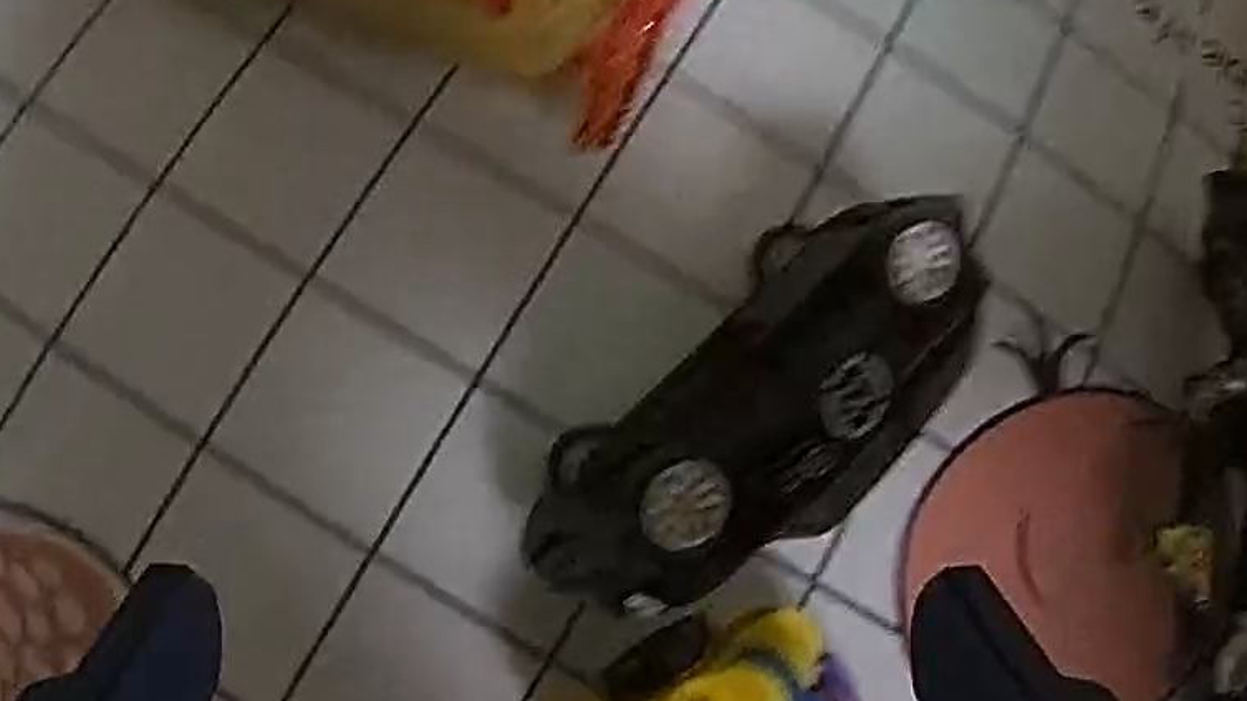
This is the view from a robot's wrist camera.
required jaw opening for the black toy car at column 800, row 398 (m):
0.03
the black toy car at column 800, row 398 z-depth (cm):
12
